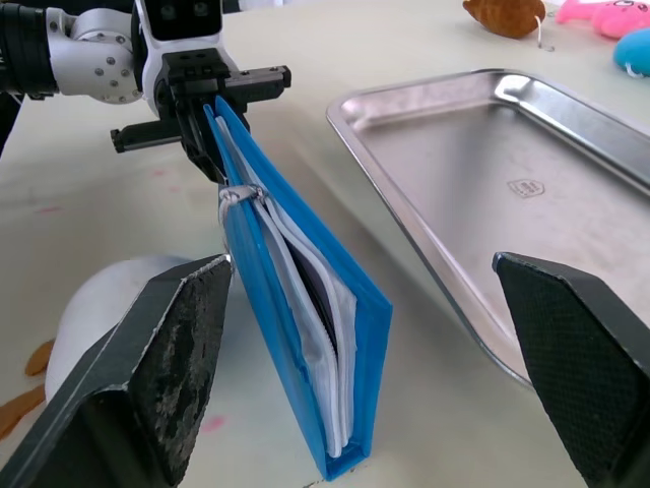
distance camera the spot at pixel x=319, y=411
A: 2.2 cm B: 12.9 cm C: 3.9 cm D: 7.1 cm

B

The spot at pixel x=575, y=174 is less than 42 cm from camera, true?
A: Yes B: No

A

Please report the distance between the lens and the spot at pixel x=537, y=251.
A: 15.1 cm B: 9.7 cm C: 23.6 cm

C

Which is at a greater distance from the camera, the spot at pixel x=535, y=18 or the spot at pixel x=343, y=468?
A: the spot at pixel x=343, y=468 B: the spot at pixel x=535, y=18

B

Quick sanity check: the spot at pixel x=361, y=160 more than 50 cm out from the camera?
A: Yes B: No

B

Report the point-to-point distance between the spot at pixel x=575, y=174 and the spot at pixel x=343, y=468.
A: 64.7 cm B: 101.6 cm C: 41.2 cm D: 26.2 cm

D

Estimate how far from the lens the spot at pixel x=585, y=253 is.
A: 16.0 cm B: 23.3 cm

B

